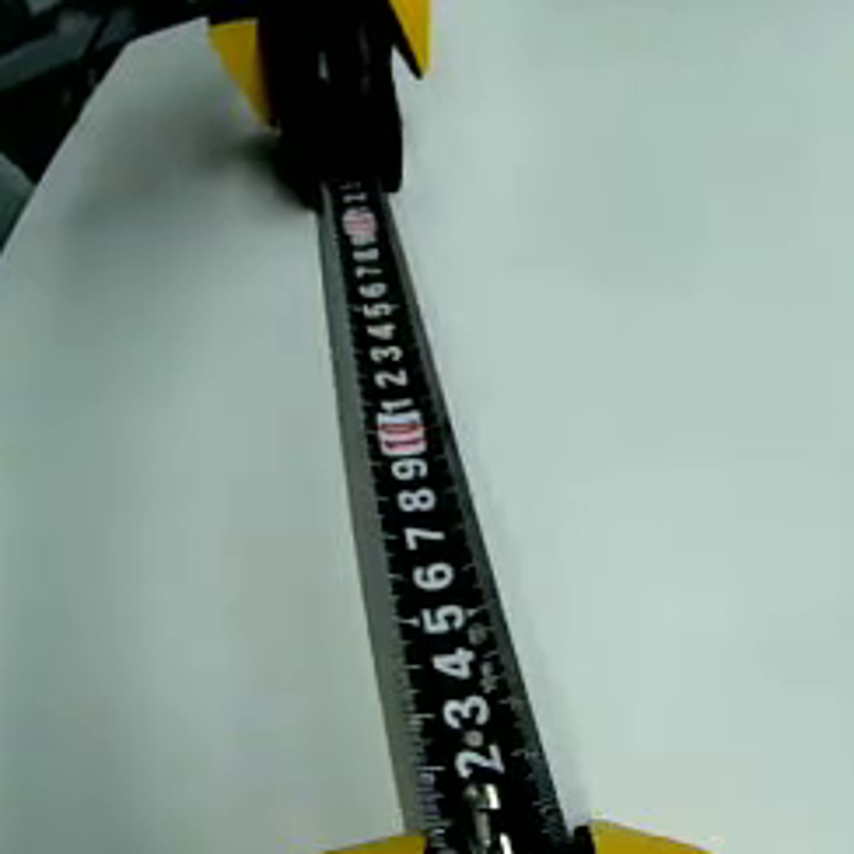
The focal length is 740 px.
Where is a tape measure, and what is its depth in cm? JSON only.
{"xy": [488, 810], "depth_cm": 11.7}
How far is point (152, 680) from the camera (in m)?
0.147
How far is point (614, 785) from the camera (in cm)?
13.1
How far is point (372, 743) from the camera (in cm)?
13.9
